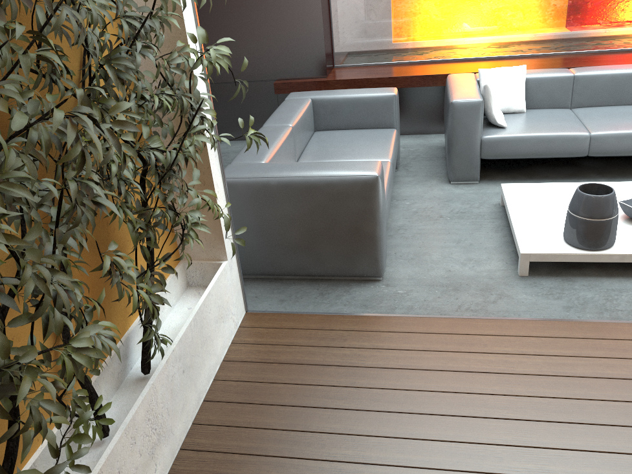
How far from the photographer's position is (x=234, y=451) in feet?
7.43

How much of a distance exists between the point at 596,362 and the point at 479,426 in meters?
0.68

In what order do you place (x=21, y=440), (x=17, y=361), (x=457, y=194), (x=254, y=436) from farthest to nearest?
(x=457, y=194) → (x=254, y=436) → (x=21, y=440) → (x=17, y=361)

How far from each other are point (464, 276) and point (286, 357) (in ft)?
3.84

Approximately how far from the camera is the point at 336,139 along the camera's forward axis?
4.46 m

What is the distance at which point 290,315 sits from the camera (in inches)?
120

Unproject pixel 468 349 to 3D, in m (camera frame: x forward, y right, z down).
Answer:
(2.69, 0.71, 0.53)

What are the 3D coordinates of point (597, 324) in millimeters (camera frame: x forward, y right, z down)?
(2767, 1355, 420)

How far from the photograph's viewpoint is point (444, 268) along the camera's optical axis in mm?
3368

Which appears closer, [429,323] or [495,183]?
[429,323]

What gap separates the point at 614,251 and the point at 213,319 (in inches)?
84.1

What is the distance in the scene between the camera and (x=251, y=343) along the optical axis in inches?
113

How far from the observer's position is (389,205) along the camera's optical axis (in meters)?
3.52

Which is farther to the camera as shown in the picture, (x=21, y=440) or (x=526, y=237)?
(x=526, y=237)

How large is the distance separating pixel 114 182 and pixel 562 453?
185cm

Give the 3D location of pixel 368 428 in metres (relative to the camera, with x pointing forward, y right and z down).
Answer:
(2.31, 0.21, 0.77)

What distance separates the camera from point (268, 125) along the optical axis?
4032 millimetres

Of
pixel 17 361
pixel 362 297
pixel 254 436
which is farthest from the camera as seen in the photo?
pixel 362 297

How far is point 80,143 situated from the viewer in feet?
4.03

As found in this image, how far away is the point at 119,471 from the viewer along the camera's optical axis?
1.86 metres

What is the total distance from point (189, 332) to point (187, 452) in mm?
470

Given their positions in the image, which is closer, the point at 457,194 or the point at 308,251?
the point at 308,251

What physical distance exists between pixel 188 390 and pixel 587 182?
3348mm
